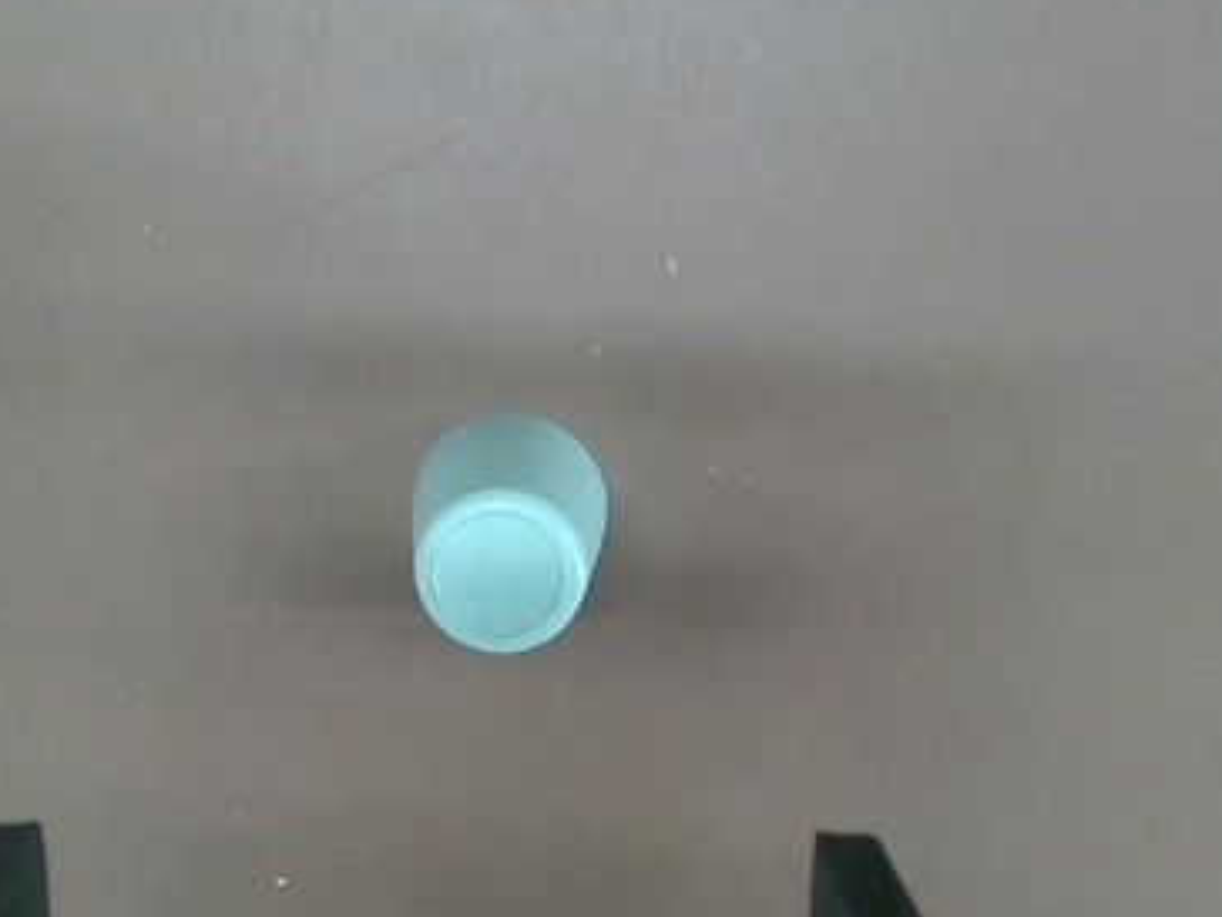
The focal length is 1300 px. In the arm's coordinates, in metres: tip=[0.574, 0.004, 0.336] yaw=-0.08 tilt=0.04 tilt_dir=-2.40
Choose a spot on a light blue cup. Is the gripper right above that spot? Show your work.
Light blue cup: pixel (508, 488)
Spot straight below the gripper: (517, 423)
Offset right in the picture ≈ -0.001 m
Offset up in the picture ≈ -0.011 m
Picture right, in the arm's axes = (cos(yaw), sin(yaw)) = (cos(-0.08), sin(-0.08)) = (0.997, -0.080)
Picture up, in the arm's axes = (-sin(yaw), cos(yaw)) = (0.080, 0.997)
Move = offset right * picture right + offset up * picture up = -0.001 * (0.997, -0.080) + (-0.011) * (0.080, 0.997) = (-0.002, -0.011) m
Target = tip + move = (0.574, 0.004) + (-0.002, -0.011) = (0.572, -0.007) m
Distance to move = sqrt((-0.002)^2 + (-0.011)^2) = 0.011 m
Lined up (within 0.02 m)? 0.011 < 0.02, so yes
